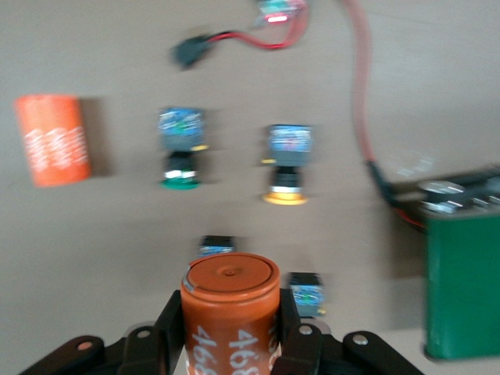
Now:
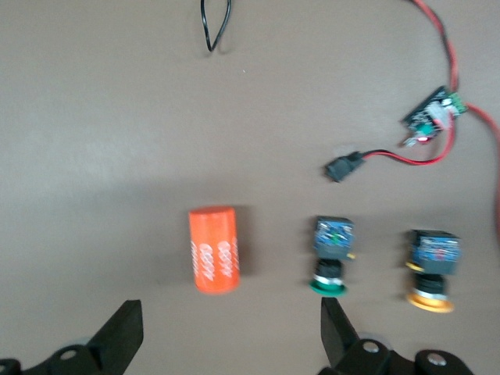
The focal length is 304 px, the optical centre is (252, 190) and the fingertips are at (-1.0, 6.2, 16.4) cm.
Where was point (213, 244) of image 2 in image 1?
[44, 131]
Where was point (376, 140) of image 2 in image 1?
[228, 21]
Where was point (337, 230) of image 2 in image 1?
[183, 117]
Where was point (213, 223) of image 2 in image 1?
[44, 108]
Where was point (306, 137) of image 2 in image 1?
[151, 17]
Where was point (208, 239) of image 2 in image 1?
[39, 126]
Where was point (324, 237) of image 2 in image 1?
[169, 125]
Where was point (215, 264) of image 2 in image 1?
[46, 153]
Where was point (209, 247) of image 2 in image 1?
[39, 134]
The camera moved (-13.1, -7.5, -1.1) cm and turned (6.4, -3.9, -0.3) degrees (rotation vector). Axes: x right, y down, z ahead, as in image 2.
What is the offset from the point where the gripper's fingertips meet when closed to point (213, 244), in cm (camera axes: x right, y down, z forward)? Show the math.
In image 1: (44, 131)
Lens distortion: small
With the camera's turn undone = (44, 131) rotated by (-6.4, 3.9, 0.3) degrees = (76, 166)
Disparity in x = 76 - 213 = -137 px
Pixels from centre = 76 - 252 = -176 px
Depth = (focal length × move right - pixels from centre × move ahead) / disparity = (304 × (-13.1) - (-176) × (-1.1)) / (-137) = (-3982.4 - 193.6) / (-137) = -4176 / (-137) = 30.5 cm
Right of the camera = (x - centre x) × depth / focal length = (213 - 252) × 30.5 / 304 = -3.9 cm
Down from the camera = (y - centre y) × depth / focal length = (244 - 190) × 30.5 / 304 = 5.4 cm
Offset = (right, down, depth) - fingertips = (-3.9, 5.4, 30.5) - (-1.0, 6.2, 16.4) = (-2.9, -0.8, 14.1) cm
Would closing now pinch that exact spot? no
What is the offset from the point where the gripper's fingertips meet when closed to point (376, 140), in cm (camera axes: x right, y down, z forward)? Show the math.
In image 1: (228, 21)
Lens distortion: small
With the camera's turn undone = (228, 21) rotated by (-6.4, 3.9, 0.3) degrees = (250, 63)
Disparity in x = 250 - 376 = -126 px
Pixels from centre = 250 - 252 = -2 px
Depth = (focal length × move right - pixels from centre × move ahead) / disparity = (304 × (-13.1) - (-2) × (-1.1)) / (-126) = (-3982.4 - 2.2) / (-126) = -3984.6 / (-126) = 31.6 cm
Right of the camera ≈ 13.0 cm
Down from the camera ≈ -5.3 cm
Offset = (right, down, depth) - fingertips = (13.0, -5.3, 31.6) - (-1.0, 6.2, 16.4) = (14.0, -11.5, 15.2) cm
Would closing now pinch that exact spot? no
